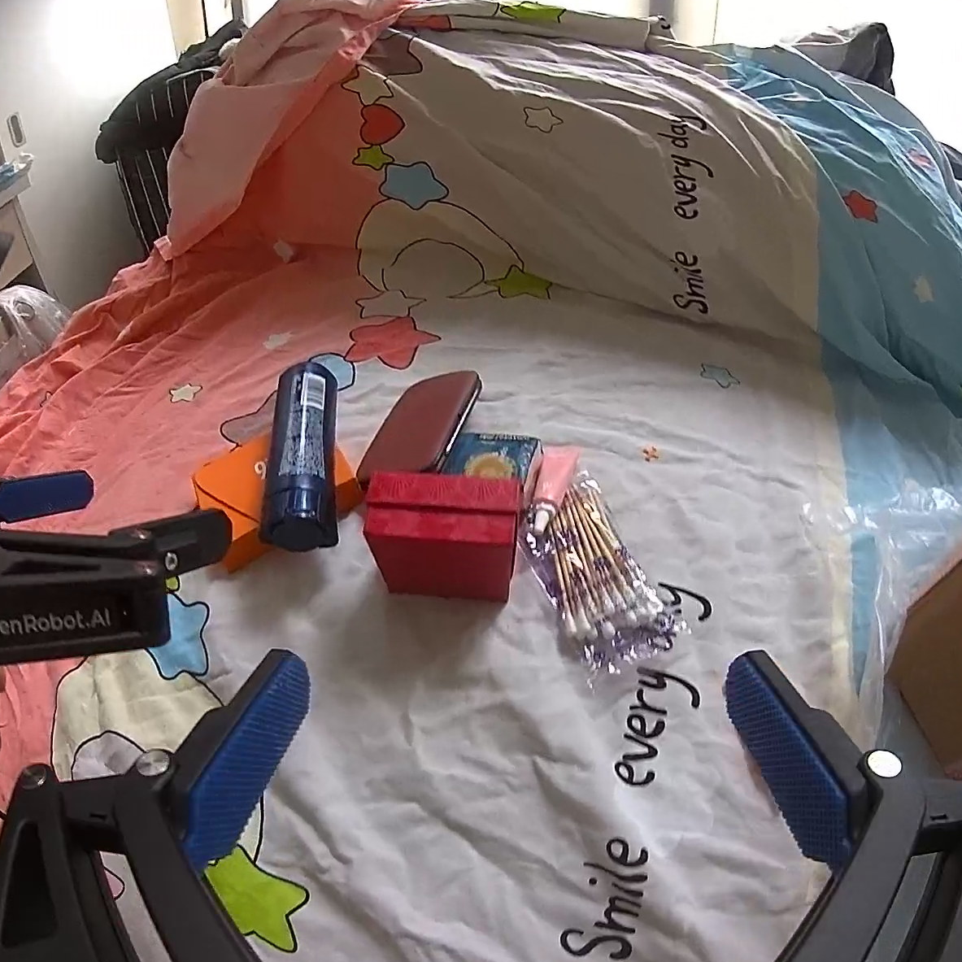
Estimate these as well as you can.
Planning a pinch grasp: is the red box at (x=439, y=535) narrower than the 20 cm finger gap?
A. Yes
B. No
A
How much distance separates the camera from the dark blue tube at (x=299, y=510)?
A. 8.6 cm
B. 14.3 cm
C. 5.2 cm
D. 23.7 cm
D
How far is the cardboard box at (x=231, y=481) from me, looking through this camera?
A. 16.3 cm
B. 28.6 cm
B
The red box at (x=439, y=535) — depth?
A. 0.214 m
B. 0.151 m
A
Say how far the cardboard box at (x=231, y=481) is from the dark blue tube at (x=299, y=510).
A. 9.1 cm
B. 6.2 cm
A
